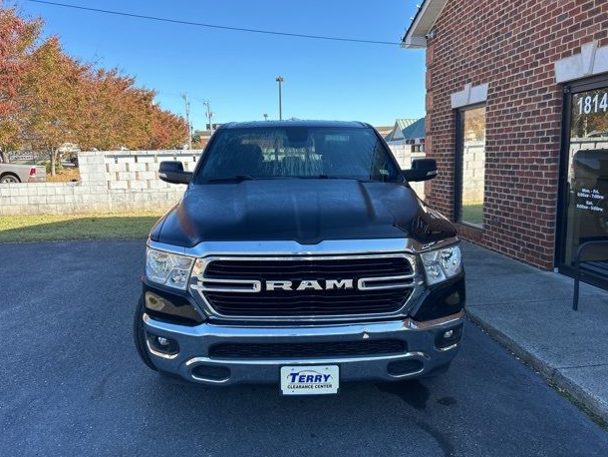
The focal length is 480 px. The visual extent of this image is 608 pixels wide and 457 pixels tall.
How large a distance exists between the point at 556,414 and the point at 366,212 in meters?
1.77

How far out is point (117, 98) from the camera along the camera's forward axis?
23723 millimetres

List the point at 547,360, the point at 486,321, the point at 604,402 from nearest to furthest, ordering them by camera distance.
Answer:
1. the point at 604,402
2. the point at 547,360
3. the point at 486,321

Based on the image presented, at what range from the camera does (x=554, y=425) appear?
2877mm

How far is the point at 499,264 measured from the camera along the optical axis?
6.46 meters

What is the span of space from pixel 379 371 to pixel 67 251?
23.9 feet

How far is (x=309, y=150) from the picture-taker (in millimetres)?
4076

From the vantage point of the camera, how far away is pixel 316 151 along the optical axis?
160 inches

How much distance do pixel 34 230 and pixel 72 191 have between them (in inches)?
110

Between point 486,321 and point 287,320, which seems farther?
point 486,321

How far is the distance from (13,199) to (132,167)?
10.5 ft

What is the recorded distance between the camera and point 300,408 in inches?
122

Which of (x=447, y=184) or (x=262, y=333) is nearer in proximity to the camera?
(x=262, y=333)

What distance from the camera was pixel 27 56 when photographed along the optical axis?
13811mm

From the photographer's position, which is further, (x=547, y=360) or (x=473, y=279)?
(x=473, y=279)

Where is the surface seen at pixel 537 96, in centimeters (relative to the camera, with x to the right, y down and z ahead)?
(303, -171, 617)

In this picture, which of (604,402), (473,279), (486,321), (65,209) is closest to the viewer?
(604,402)

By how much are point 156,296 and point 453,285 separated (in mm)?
1672

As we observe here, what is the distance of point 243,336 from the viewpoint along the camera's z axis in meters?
2.47

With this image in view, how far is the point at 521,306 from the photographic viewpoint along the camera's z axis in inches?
185

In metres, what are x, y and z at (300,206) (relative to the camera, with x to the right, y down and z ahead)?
(-0.02, -0.14, 2.91)

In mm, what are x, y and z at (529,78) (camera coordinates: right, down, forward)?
(2994, -1989, 6326)

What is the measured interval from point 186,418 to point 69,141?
18.4 m
